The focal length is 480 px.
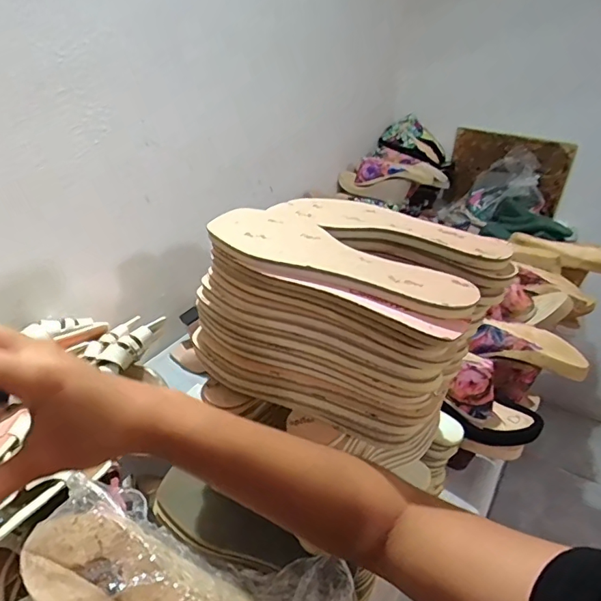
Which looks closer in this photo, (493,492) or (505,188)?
(493,492)

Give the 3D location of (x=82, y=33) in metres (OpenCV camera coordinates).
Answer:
(-0.323, -0.396, 0.706)

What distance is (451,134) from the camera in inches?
70.86

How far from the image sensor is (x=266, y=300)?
406 mm

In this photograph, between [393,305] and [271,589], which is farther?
[271,589]

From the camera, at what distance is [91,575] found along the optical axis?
0.387 metres

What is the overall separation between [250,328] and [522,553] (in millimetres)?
255

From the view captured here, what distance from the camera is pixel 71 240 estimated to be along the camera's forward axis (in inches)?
31.00

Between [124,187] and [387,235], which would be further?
[124,187]

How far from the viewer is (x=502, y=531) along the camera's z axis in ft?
1.005

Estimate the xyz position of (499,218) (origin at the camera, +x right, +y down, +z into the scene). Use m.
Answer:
(0.664, -0.274, 1.588)

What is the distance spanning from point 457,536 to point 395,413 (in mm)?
99

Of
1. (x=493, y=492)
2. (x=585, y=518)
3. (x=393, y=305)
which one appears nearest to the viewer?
(x=393, y=305)

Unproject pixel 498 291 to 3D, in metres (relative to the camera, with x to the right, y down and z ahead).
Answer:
(0.175, -0.008, 0.419)

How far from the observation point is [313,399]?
1.352ft

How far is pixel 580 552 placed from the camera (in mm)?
261

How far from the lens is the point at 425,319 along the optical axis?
0.333 m

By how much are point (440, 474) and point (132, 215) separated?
0.683m

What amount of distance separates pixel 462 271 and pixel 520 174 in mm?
1422

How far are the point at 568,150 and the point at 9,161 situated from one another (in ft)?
5.664

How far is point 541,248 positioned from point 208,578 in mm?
888

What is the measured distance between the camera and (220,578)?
1.436ft

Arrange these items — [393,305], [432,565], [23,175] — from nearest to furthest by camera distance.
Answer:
1. [432,565]
2. [393,305]
3. [23,175]
